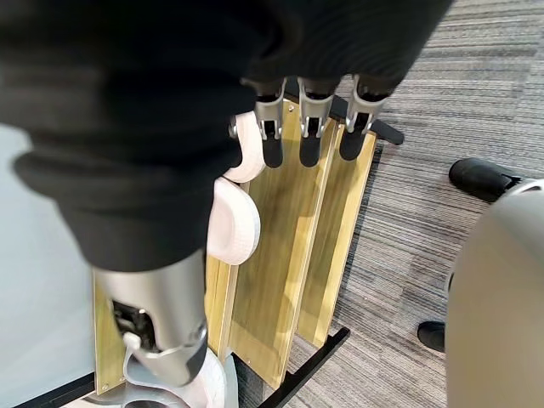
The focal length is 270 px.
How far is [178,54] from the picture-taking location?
0.135 feet

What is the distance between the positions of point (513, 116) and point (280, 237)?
1.503 feet

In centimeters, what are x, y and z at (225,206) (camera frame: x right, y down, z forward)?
(-3.5, -1.0, 28.2)

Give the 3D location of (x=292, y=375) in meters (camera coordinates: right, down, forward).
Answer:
(0.068, 0.315, 0.534)

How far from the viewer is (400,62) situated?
7.1cm

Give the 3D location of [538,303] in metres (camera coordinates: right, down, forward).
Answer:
(0.117, 0.036, 0.110)

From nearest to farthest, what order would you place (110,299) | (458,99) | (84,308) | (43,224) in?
(110,299)
(43,224)
(84,308)
(458,99)

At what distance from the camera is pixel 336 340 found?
0.66 metres

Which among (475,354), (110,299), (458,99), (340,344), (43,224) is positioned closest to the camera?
(110,299)

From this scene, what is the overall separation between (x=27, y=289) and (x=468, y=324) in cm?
46.4

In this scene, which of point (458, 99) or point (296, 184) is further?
point (458, 99)

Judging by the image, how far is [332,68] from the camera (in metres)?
0.07

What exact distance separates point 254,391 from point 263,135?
1.00 metres

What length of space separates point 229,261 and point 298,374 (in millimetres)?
384

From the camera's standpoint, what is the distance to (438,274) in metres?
0.56

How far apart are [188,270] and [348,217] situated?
55.0cm

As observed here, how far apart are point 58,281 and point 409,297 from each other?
659 mm

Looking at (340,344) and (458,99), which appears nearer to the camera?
(458,99)

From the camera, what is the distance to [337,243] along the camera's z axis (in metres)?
0.59

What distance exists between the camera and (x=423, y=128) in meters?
0.55

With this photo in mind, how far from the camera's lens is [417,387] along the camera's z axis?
60.2 cm

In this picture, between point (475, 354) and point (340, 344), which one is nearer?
point (475, 354)

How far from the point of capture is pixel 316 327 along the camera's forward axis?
0.64 m
